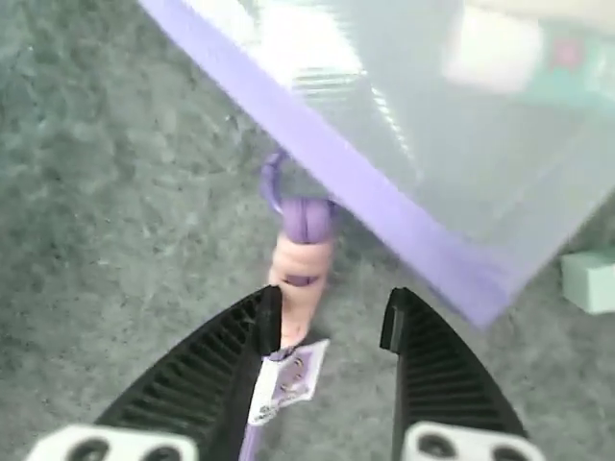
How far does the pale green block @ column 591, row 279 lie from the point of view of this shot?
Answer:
14.1cm.
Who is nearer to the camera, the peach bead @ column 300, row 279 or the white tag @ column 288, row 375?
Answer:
The peach bead.
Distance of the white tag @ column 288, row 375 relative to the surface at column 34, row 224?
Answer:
10.7cm.
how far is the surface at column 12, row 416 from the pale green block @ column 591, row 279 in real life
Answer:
22.5cm.
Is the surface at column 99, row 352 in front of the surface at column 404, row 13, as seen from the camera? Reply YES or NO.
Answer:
NO.
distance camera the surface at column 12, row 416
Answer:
17.6cm.
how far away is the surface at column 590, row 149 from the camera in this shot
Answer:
14.4cm.
